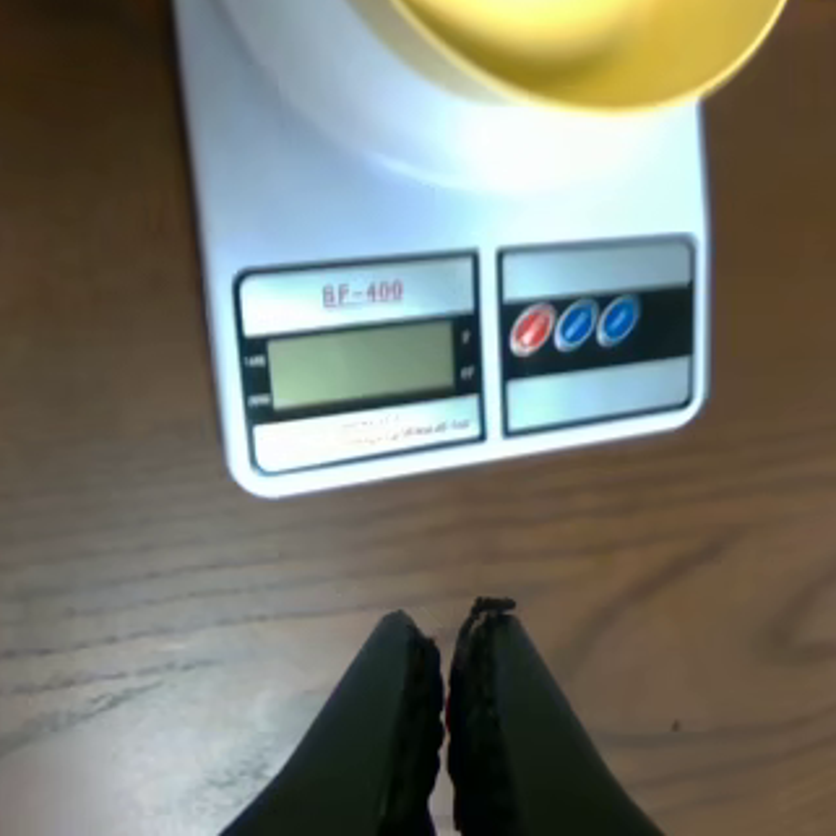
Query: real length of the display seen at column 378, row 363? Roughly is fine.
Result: 51 millimeters end to end.
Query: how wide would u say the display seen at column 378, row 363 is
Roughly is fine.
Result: Somewhere near 18 millimeters.
